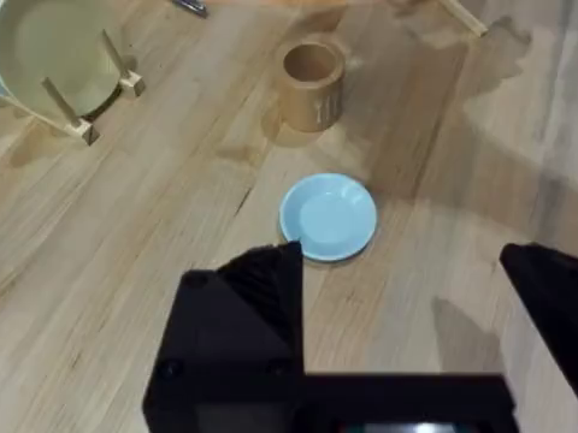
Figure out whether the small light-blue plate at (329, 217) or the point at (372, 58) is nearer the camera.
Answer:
small light-blue plate at (329, 217)
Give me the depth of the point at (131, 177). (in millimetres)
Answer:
394
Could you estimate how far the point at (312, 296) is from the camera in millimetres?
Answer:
336
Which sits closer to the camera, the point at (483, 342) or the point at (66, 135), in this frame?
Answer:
point at (483, 342)
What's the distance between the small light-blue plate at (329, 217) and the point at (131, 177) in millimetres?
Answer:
179
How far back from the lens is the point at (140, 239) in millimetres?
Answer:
366
